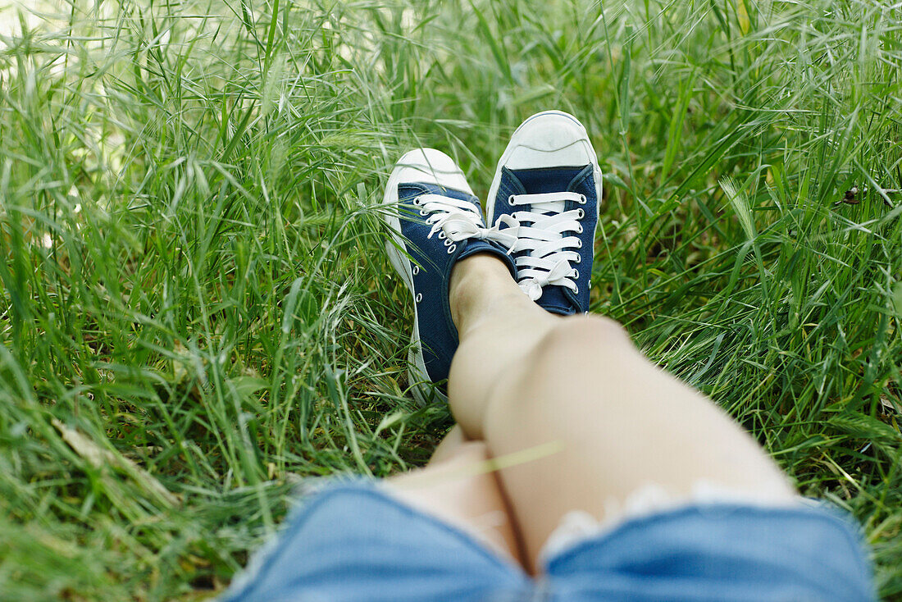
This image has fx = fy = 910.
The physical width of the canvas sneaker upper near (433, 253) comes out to 11 centimetres.
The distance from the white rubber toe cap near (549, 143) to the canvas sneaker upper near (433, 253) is 17 centimetres.
